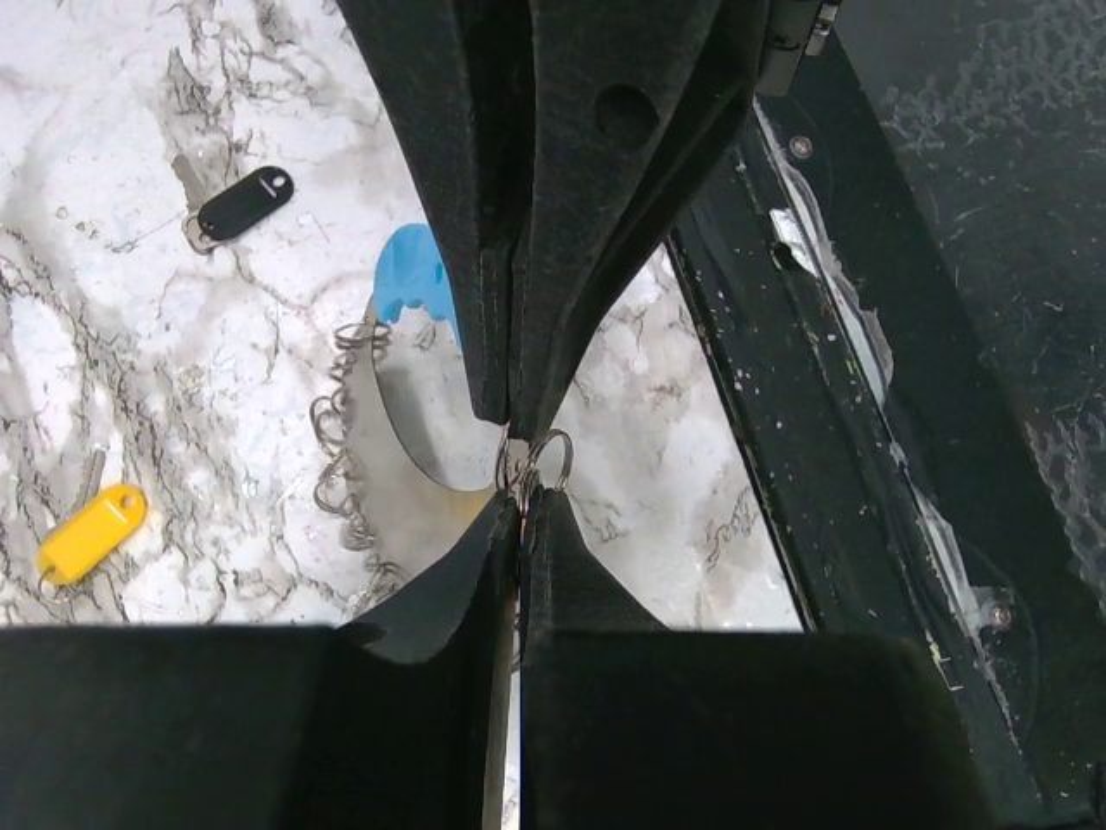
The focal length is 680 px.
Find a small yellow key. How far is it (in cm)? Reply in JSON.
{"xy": [71, 552], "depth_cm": 28.0}
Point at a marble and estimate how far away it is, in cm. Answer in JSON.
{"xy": [163, 355], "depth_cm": 30.6}
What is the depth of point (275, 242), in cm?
32.0
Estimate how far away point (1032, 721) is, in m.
0.29
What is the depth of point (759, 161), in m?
0.34
